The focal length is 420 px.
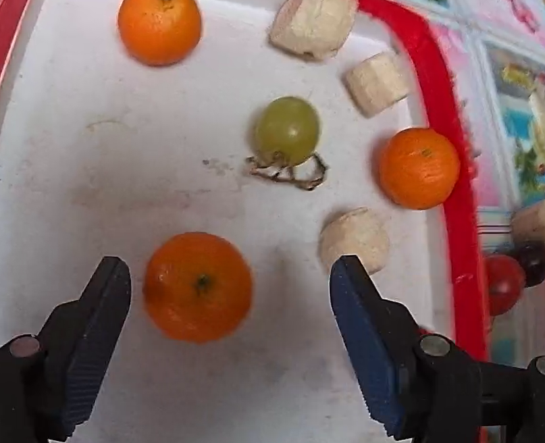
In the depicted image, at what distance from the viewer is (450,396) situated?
2.67 inches

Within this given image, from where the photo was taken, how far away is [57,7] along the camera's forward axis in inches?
5.94

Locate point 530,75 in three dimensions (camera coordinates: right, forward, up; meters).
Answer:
(0.208, 0.269, 0.104)

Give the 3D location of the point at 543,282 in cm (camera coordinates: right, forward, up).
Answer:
(17.0, 22.0, -4.5)

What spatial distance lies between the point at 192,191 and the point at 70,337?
8.7cm

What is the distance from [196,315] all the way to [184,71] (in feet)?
0.340

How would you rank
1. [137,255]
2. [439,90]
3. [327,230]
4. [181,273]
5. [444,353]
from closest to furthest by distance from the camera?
[444,353], [181,273], [137,255], [327,230], [439,90]

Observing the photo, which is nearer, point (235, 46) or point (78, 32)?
point (78, 32)

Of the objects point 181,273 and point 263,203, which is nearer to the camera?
point 181,273

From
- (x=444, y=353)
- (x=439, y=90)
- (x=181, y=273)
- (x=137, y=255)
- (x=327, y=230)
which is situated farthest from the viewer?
(x=439, y=90)

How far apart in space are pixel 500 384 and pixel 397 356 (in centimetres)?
2.5

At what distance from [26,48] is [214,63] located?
8.5cm

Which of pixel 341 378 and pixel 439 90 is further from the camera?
pixel 439 90

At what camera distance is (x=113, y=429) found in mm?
126

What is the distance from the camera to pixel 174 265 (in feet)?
0.401

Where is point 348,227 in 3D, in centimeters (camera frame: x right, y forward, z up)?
(2.9, 15.7, -0.3)

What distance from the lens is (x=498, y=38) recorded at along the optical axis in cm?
26.7

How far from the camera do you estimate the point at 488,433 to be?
0.600 feet

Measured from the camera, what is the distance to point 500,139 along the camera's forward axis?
23.6cm

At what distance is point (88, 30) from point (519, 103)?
0.918 feet

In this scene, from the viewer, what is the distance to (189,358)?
14.2cm

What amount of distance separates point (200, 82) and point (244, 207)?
0.057m

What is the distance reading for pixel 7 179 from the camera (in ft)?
0.430
